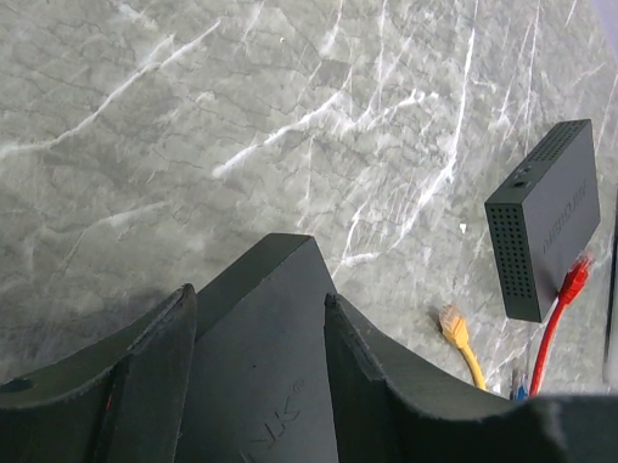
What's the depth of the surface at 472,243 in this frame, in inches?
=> 13.0 in.
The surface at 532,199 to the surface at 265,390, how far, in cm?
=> 24.9 cm.
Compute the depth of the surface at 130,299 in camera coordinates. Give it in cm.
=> 15.5 cm.
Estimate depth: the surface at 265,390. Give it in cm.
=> 16.5 cm.
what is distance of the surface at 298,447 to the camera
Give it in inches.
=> 7.0 in.
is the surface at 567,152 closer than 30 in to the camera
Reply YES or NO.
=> YES.
